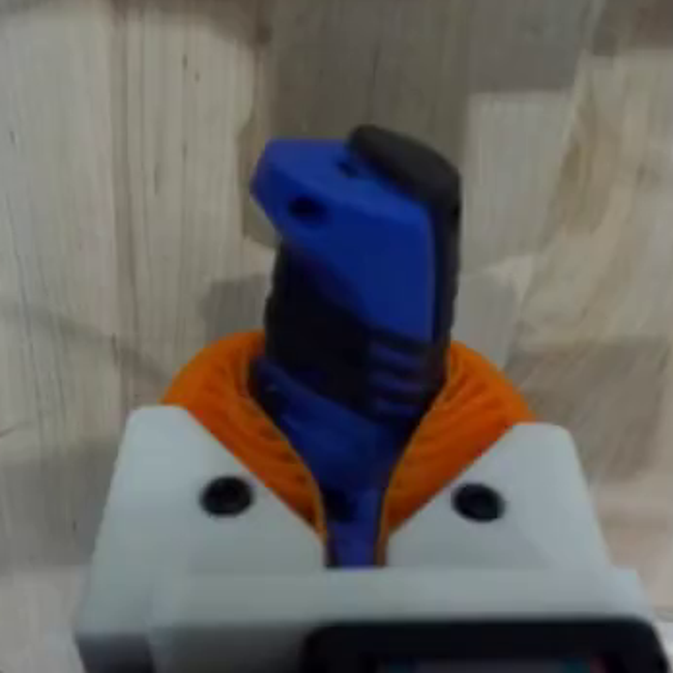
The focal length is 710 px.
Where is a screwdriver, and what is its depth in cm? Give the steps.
Position in the image: (356, 267)
Edges: (267, 346), (447, 346)
Span in the image = 447 − 267 = 180 px
Physical span ≈ 4.3 cm
Distance = focal length × physical span / span in the image = 710 × 4.3 / 180 = 17.0 cm
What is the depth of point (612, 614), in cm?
11.4
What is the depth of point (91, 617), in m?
0.12
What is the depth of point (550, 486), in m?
0.15
